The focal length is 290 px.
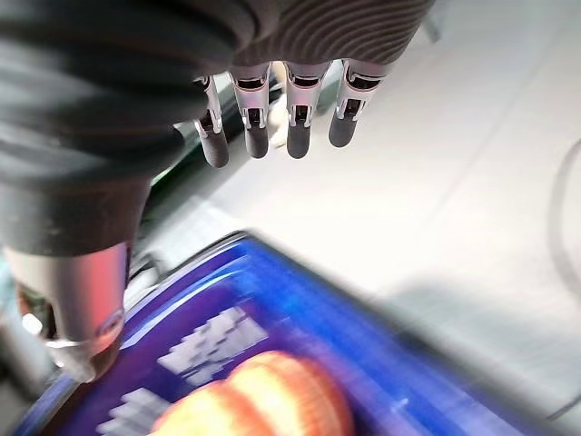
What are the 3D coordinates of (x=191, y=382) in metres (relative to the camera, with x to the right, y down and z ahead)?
(-0.087, 0.150, 0.289)

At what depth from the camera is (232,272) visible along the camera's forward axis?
27.2 cm

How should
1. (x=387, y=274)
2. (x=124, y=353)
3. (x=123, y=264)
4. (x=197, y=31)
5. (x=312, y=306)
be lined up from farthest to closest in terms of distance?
(x=387, y=274) > (x=124, y=353) > (x=312, y=306) > (x=123, y=264) > (x=197, y=31)

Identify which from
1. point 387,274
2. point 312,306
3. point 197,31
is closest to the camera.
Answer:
point 197,31

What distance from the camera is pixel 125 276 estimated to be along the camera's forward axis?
0.074 meters

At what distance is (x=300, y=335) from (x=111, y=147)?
0.224 m

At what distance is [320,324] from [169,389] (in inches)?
7.08

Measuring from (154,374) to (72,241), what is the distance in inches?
10.69

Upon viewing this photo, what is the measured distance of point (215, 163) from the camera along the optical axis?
184mm

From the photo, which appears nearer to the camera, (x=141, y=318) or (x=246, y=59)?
(x=246, y=59)

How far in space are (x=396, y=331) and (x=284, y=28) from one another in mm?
151

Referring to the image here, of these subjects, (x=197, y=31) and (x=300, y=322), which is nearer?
(x=197, y=31)

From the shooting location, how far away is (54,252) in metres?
0.054

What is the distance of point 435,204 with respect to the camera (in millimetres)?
684

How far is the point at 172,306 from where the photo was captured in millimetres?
269

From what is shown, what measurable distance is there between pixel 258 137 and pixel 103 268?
0.384 feet

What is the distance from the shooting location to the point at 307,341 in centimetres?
23.7

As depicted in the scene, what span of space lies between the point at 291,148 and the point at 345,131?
1.23 inches

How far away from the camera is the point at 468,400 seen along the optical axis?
0.410ft

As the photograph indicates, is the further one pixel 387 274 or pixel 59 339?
pixel 387 274

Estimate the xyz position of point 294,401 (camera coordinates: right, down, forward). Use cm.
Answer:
(1.2, 11.8, 20.1)

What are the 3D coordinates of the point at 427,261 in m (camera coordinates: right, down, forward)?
(0.309, 0.060, 0.598)

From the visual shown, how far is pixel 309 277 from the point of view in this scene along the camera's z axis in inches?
8.26
